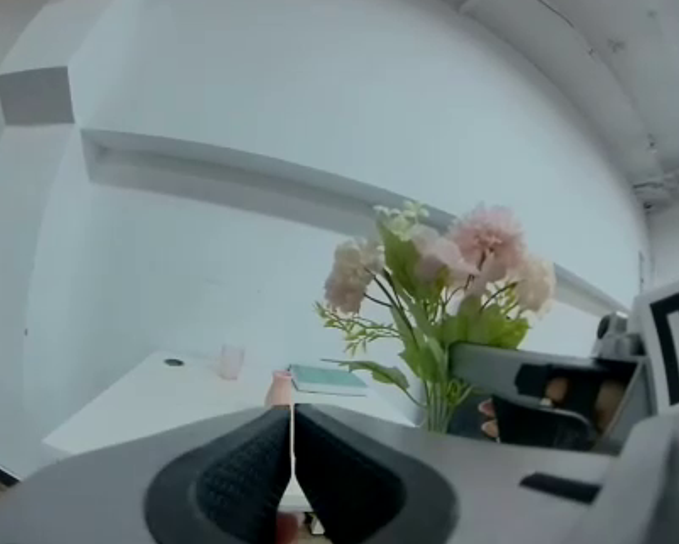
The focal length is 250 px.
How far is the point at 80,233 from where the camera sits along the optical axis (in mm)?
655

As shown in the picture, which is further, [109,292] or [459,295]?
[109,292]

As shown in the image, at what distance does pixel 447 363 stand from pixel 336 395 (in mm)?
687

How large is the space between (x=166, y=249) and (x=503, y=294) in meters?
0.954

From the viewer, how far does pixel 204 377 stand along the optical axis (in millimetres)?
660

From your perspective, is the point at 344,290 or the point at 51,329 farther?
the point at 51,329

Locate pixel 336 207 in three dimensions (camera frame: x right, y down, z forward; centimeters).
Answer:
(-0.9, -25.7, 101.1)

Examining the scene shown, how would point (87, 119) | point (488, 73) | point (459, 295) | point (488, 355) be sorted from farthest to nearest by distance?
point (488, 73), point (87, 119), point (459, 295), point (488, 355)

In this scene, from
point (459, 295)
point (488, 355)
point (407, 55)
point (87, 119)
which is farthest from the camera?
point (407, 55)

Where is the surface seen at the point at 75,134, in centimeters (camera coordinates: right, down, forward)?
(-88.0, -49.4, 52.7)

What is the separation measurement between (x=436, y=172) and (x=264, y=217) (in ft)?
2.310

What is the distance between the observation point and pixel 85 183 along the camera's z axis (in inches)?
25.31

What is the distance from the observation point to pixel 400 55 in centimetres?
99.9

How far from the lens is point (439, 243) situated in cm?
18.1

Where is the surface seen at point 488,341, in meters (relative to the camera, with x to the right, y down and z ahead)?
(0.114, 0.051, 0.184)

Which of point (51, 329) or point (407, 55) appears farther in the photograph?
point (407, 55)

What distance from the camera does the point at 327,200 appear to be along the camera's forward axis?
1.000 meters

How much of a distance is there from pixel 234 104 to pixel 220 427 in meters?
0.967

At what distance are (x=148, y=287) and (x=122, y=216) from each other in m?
0.294

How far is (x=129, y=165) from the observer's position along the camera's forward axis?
733 mm

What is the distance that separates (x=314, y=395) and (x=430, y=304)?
678 mm

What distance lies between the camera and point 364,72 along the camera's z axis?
36.30 inches

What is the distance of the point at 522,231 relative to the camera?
0.173 meters
